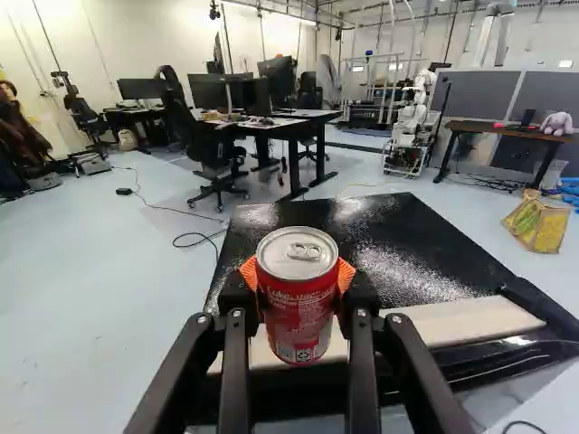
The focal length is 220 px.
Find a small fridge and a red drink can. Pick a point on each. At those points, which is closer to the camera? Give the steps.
Small fridge: at (390, 249), depth ≈ 39.0 cm
Red drink can: at (298, 312), depth ≈ 14.2 cm
Comparison: 14.2 < 39.0
Closer to the camera: red drink can
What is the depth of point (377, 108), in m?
5.140
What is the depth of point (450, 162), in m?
2.874
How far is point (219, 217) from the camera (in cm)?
205.0
